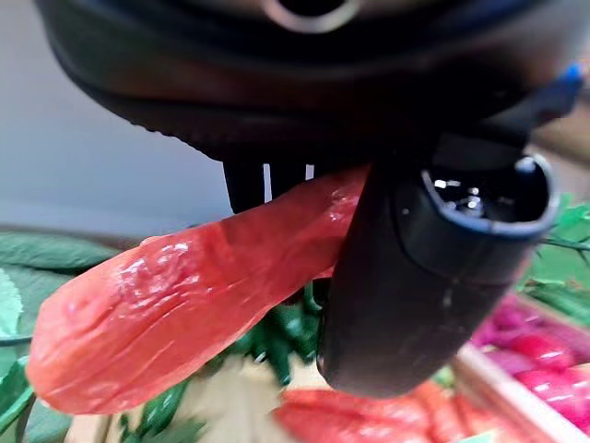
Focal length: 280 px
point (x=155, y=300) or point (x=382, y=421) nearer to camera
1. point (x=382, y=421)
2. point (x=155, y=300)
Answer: 2.
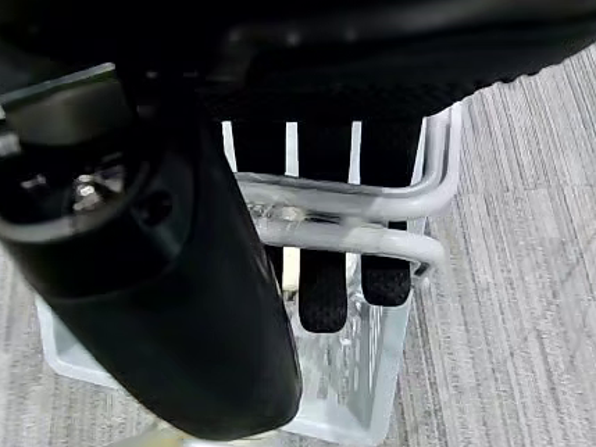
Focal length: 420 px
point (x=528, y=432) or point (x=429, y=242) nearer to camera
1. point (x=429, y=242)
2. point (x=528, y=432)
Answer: 1.
